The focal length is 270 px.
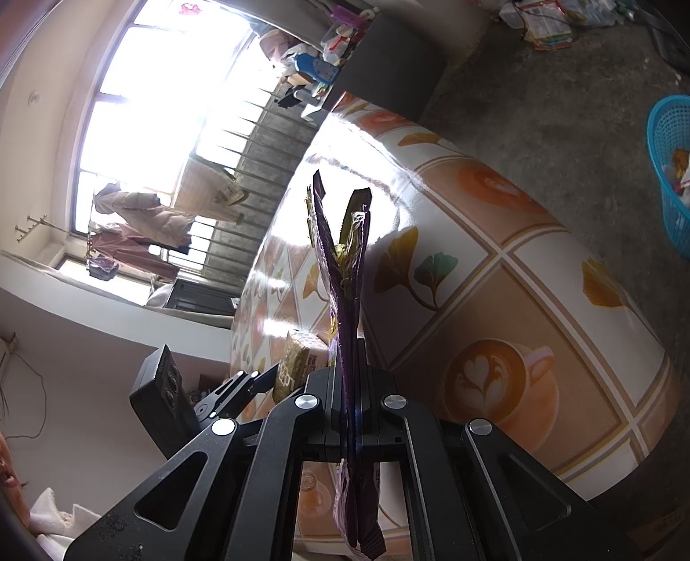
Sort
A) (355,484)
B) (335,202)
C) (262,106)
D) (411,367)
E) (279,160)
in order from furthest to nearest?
1. (279,160)
2. (262,106)
3. (335,202)
4. (411,367)
5. (355,484)

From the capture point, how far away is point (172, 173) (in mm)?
1954

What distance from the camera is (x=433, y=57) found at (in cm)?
85.3

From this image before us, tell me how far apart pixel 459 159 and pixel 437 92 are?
3.527 ft

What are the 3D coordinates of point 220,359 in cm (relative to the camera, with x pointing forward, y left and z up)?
(140.2, 72.4, -45.3)

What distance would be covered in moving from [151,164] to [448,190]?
267.7cm

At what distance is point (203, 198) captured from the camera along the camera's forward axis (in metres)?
2.084

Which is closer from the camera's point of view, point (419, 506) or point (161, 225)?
point (419, 506)

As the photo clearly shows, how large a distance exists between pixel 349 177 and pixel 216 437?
283mm

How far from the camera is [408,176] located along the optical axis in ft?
0.648

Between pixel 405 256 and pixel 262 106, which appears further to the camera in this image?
pixel 262 106

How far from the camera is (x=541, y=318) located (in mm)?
93

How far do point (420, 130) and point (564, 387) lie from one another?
0.245m

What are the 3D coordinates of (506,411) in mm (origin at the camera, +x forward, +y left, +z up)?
(93, -71, -58)

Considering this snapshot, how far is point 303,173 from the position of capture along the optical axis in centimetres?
46.8

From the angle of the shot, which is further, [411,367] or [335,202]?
[335,202]

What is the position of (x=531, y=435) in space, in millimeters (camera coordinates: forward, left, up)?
(79, -77, -65)

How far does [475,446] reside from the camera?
2.27 inches

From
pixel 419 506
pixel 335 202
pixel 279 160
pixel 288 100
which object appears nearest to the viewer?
pixel 419 506

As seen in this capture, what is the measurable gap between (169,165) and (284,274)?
92.29 inches

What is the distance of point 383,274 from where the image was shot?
19.7 cm

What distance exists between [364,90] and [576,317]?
1.084 meters

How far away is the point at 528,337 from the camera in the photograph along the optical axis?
96mm
